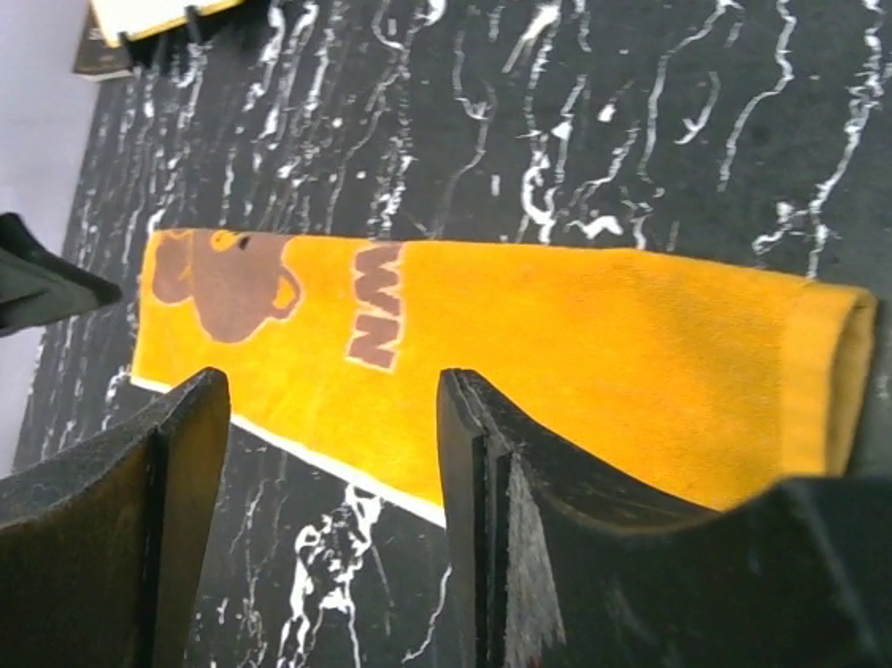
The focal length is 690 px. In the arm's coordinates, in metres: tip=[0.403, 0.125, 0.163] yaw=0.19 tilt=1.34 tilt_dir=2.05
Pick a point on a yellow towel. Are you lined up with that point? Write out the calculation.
Yellow towel: pixel (683, 360)
Spot straight below the gripper: (648, 432)
Gap right in the picture ≈ 0.017 m
Gap up in the picture ≈ 0.022 m
Picture right, in the arm's axes = (cos(yaw), sin(yaw)) = (cos(0.19), sin(0.19)) = (0.982, 0.189)
Picture up, in the arm's axes = (-sin(yaw), cos(yaw)) = (-0.189, 0.982)
Move = gap right × picture right + gap up × picture up = 0.017 × (0.982, 0.189) + 0.022 × (-0.189, 0.982) = (0.013, 0.025) m
New position = tip + move = (0.403, 0.125) + (0.013, 0.025) = (0.416, 0.150) m
Distance to move = √(0.013² + 0.025²) = 0.028 m
Lined up (within 0.02 m)? 0.028 ≥ 0.02, so no
